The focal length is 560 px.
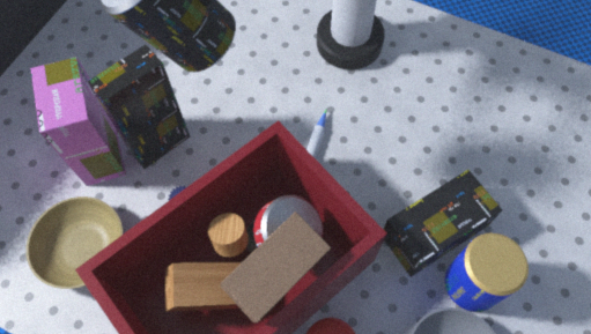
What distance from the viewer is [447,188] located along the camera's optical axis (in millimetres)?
742

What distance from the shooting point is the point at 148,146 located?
0.791m

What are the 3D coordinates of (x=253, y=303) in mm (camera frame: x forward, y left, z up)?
(602, 44, -144)

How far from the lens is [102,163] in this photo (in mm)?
776

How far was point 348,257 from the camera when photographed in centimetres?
65.2

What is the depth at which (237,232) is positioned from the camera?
0.705 meters

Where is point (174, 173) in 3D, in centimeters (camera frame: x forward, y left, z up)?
(82.8, 17.8, -1.0)

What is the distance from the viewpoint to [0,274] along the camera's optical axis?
2.518 feet

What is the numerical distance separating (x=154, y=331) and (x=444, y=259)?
396 mm

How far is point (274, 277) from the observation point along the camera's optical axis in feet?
2.008

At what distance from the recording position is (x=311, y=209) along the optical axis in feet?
2.366

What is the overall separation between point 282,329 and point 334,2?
0.466 m

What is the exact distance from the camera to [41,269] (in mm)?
746

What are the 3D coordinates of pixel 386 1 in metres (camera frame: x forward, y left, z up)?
(0.960, -0.158, 0.286)
